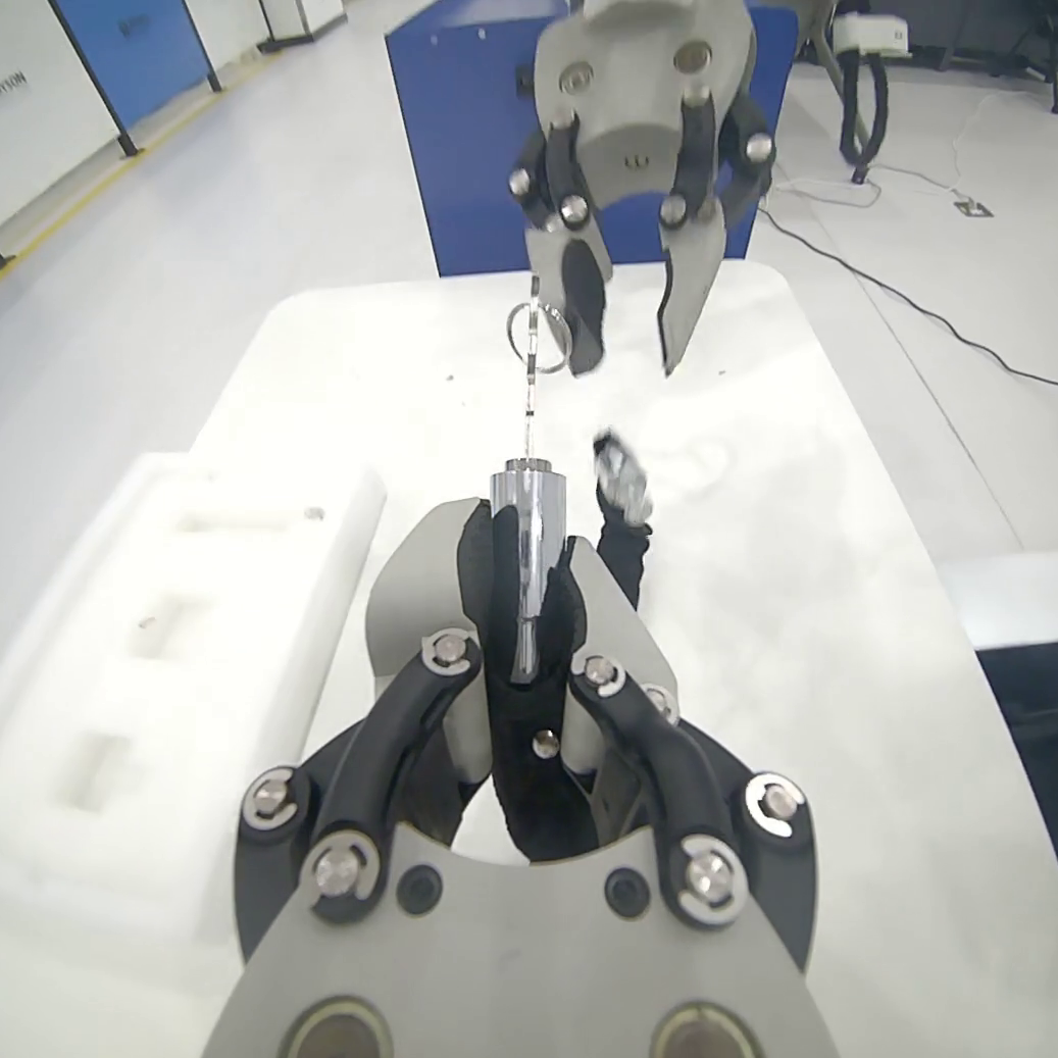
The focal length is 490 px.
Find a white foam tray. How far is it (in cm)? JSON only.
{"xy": [171, 660], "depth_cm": 29.5}
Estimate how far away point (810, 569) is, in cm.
32.7
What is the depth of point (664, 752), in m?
0.08
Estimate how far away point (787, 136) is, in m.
2.19
